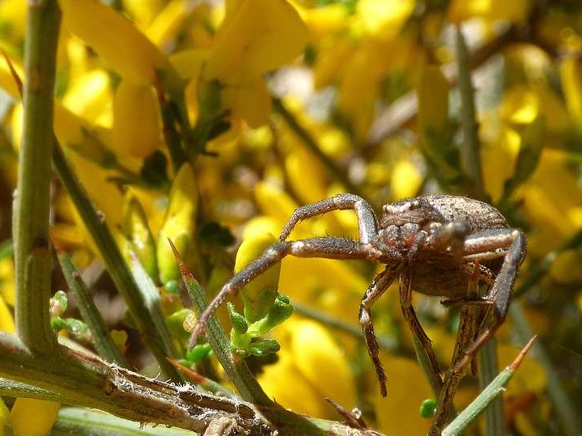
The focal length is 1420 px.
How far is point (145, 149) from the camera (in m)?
0.083
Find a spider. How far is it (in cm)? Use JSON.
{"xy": [407, 258], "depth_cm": 6.4}
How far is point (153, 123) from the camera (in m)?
0.083
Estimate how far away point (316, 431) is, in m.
0.065
